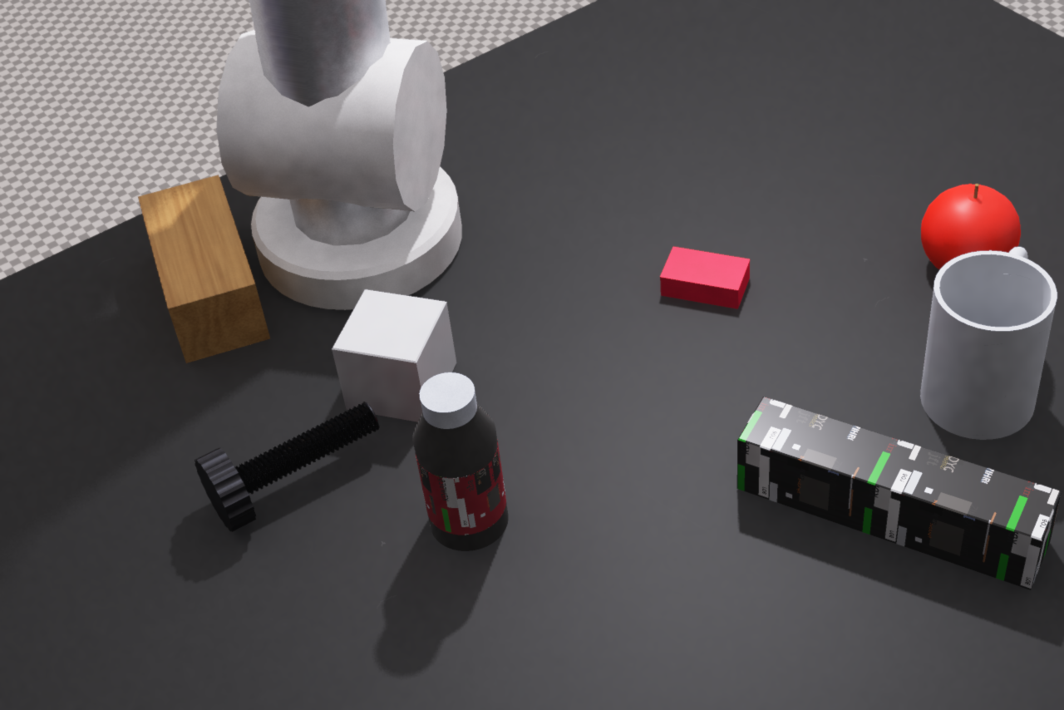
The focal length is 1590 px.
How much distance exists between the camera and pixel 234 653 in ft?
2.891

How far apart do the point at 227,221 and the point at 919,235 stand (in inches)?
18.52

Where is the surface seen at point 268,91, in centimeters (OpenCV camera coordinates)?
(-16.6, -16.6, 100.1)

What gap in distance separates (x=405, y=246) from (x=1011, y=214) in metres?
0.395

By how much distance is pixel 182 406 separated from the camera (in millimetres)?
1023

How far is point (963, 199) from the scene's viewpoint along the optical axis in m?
1.017

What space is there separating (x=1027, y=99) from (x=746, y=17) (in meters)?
0.237

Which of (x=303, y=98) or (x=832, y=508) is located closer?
(x=832, y=508)

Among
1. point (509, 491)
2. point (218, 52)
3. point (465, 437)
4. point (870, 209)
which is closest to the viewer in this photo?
point (465, 437)

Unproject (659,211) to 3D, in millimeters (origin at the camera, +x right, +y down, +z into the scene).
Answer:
(90, -101, 1122)

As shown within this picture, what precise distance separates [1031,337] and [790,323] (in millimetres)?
179

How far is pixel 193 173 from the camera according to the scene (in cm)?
250.6

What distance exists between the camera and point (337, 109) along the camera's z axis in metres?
0.991

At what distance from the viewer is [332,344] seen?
1053mm

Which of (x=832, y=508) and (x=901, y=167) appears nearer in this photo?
(x=832, y=508)

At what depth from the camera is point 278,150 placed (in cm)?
100.8

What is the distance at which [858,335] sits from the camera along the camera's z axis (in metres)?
1.018
